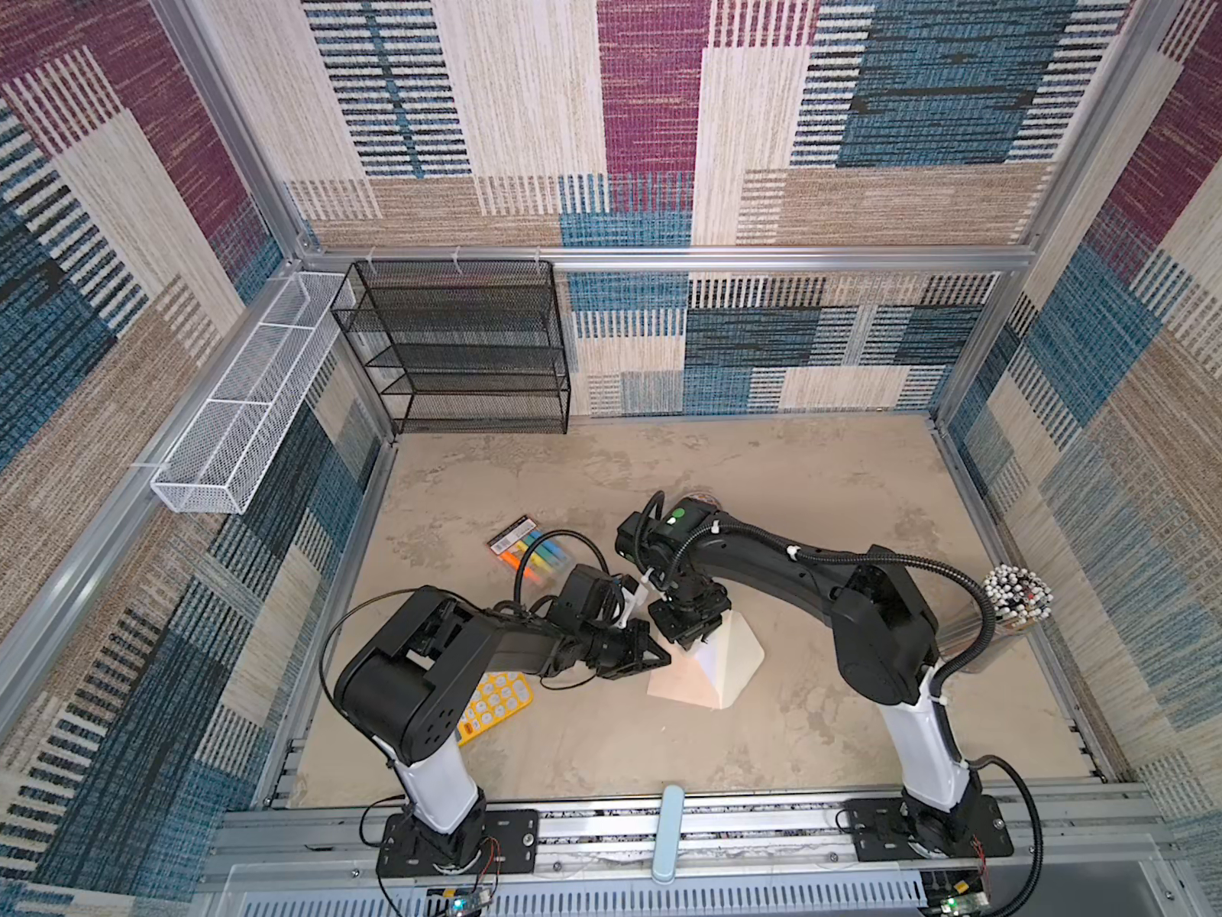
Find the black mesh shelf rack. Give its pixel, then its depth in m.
(448, 346), 1.112 m
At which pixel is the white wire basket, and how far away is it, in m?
(215, 465), 0.711 m
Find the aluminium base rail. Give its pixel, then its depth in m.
(803, 844), 0.748 m
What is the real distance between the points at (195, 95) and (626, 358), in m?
0.724
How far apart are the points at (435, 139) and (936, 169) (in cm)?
73.5
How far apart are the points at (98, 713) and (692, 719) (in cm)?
69.4
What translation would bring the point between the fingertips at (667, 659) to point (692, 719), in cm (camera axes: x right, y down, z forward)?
3.4, 7.3, -4.6
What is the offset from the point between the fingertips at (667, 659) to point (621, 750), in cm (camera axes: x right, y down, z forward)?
-6.9, 10.9, -6.8
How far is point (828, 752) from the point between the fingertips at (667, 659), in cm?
26.0
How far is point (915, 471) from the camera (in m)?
1.136
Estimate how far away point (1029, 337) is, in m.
0.984
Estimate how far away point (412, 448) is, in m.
1.181
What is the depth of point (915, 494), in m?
1.112
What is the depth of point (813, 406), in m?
1.255
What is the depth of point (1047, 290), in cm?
93.2
